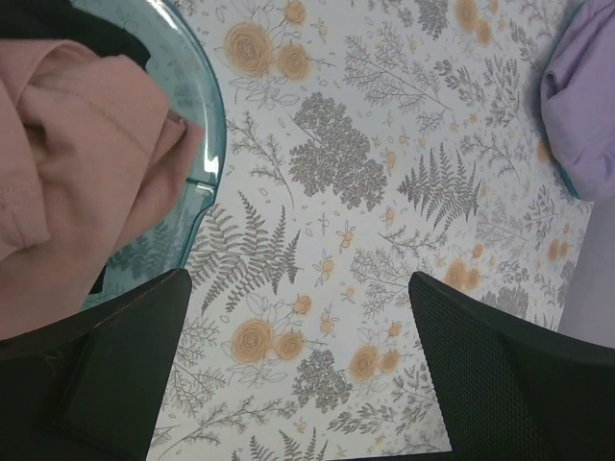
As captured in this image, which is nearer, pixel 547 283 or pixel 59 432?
pixel 59 432

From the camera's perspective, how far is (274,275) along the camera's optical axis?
0.33 metres

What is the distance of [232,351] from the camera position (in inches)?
12.41

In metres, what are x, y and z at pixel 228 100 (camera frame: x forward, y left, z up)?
(0.284, 0.054, 0.101)

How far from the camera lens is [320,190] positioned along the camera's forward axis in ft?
1.12

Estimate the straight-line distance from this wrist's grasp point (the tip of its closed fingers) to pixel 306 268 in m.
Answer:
0.20

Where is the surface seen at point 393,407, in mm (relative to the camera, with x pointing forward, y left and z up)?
(448, -112, -208)

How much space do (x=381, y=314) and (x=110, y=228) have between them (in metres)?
0.31

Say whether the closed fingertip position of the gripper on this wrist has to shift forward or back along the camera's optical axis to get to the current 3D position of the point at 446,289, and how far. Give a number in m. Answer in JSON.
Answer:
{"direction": "back", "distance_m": 0.029}

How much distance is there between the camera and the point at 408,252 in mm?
424

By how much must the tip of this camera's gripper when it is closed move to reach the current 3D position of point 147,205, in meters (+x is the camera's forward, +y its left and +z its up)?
(0.042, 0.076, 0.033)

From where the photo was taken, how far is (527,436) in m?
0.07

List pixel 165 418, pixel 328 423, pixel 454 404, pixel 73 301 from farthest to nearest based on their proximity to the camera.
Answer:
pixel 328 423
pixel 165 418
pixel 73 301
pixel 454 404

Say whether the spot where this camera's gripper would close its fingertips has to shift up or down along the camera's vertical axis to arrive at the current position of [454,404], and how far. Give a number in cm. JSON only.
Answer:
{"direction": "down", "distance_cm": 3.1}

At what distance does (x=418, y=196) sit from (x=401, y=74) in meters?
0.13

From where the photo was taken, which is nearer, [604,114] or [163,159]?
[163,159]

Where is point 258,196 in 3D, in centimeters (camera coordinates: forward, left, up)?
(30.9, 3.4, 3.1)

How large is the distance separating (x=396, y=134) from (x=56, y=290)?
12.92 inches

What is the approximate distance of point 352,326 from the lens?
389 mm

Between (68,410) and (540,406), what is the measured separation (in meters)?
0.09

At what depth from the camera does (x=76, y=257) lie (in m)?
0.17

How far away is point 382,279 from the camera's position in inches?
15.98

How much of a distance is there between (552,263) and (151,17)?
0.70m

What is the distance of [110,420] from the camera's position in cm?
9.2

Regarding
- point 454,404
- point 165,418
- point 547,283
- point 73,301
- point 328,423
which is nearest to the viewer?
point 454,404

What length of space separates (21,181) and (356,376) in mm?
355

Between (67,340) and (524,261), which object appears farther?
(524,261)
